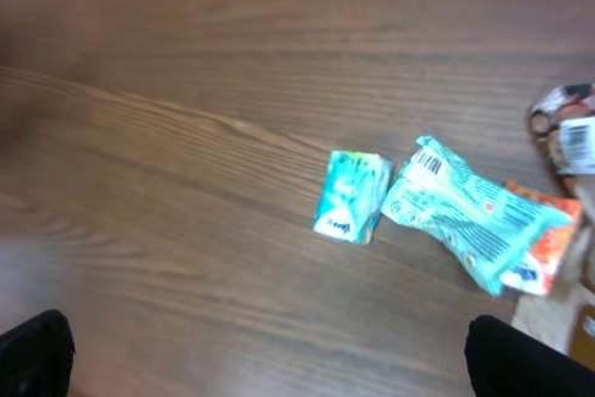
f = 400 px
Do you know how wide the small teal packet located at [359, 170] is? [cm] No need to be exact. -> 5 cm
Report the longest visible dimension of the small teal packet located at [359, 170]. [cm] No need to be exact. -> 7 cm
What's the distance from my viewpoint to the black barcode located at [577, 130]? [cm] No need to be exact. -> 27 cm
